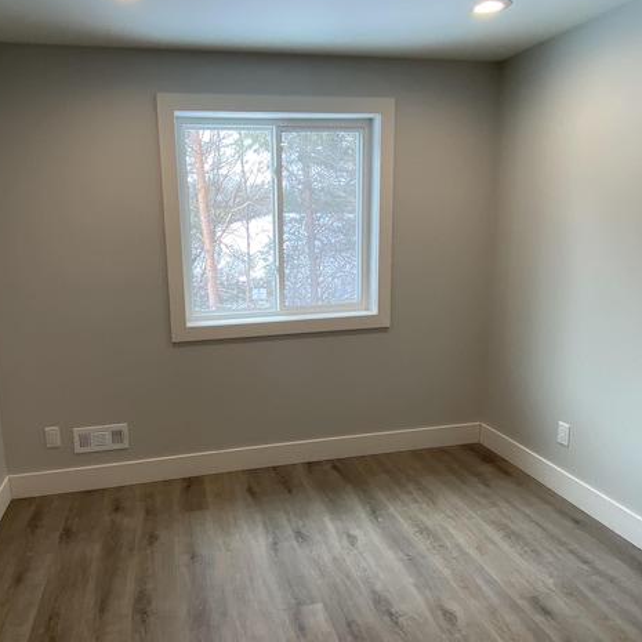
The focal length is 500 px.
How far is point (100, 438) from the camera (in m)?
2.691
